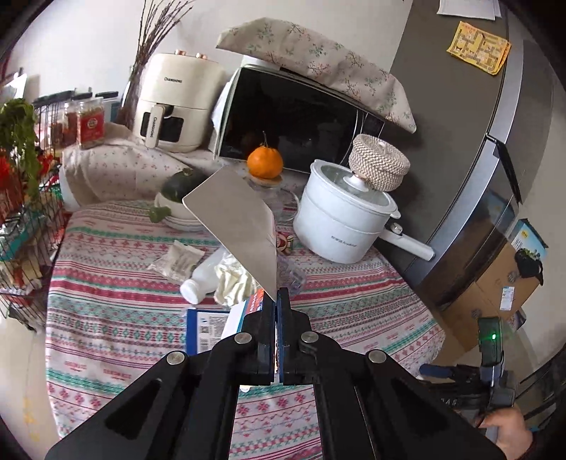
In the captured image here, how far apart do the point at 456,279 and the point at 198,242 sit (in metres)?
1.140

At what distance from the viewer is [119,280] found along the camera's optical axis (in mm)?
300

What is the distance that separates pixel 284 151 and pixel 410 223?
18.98 inches

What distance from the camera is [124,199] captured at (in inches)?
18.01

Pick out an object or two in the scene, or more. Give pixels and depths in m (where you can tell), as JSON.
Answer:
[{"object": "milk carton", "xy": [235, 226]}, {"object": "white pot", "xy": [340, 223], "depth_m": 0.450}, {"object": "white plastic bottle", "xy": [202, 280], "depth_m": 0.329}]

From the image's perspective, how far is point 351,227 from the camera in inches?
17.57

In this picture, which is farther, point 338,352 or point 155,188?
point 155,188

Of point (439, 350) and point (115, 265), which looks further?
point (439, 350)

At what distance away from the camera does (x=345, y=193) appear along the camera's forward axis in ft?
1.366

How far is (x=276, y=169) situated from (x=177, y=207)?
228 millimetres

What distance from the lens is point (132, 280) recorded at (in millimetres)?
311

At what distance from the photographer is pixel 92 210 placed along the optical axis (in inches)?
14.99

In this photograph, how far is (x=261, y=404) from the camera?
0.234 m

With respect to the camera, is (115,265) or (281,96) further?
(281,96)

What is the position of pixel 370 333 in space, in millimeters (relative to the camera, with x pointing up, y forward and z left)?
(-191, 385, -190)

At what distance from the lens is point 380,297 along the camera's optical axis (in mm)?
475

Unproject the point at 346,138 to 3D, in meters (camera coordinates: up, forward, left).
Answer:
(0.293, 0.565, -0.202)

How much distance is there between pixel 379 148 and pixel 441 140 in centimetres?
29.4
